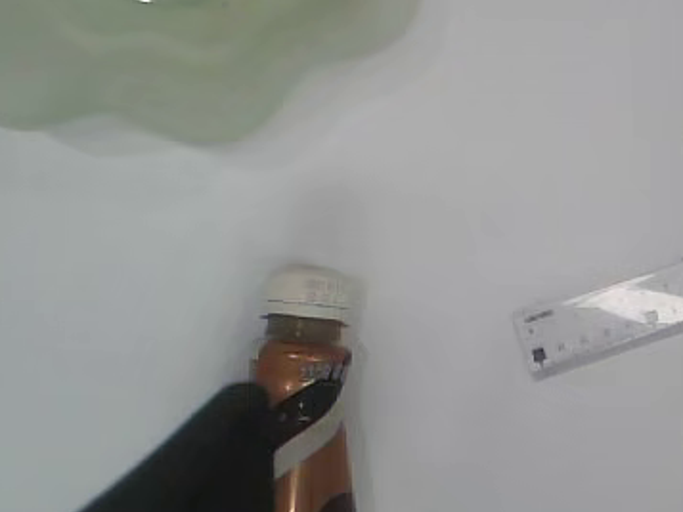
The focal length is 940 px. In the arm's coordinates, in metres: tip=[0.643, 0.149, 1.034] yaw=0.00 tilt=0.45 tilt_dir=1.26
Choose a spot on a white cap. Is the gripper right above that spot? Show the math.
White cap: at (307, 291)
Where the gripper would land: (380, 317)
Offset right in the picture: about -0.029 m
Offset up in the picture: about 0.012 m
Picture right, in the arm's axes = (cos(yaw), sin(yaw)) = (cos(0.00), sin(0.00)) = (1.000, 0.000)
Picture up, in the arm's axes = (-sin(yaw), cos(yaw)) = (0.000, 1.000)
Move = offset right * picture right + offset up * picture up = -0.029 * (1.000, 0.000) + 0.012 * (0.000, 1.000) = (-0.029, 0.012) m
New position = tip + move = (0.643, 0.149) + (-0.029, 0.012) = (0.614, 0.161) m
Length of the move = sqrt((-0.029)^2 + 0.012^2) = 0.031 m
Lined up (within 0.02 m)? 0.031 >= 0.02, so no
